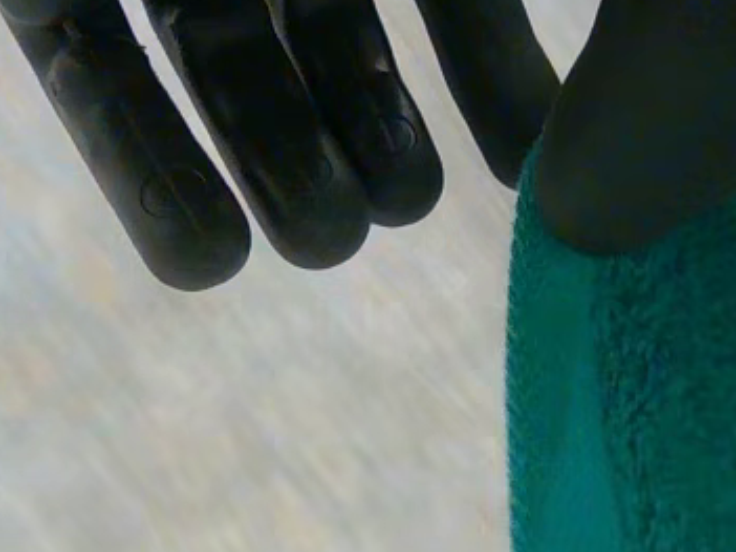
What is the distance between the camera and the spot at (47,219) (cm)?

Approx. 61.2 centimeters.

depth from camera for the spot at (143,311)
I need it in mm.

Approx. 614 millimeters.

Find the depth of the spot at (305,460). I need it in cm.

Approx. 61.6 centimeters.

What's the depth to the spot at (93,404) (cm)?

Approx. 60.7 centimeters.

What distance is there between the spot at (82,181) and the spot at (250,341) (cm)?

Approx. 17.0 centimeters.

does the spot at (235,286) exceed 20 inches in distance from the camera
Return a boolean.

True

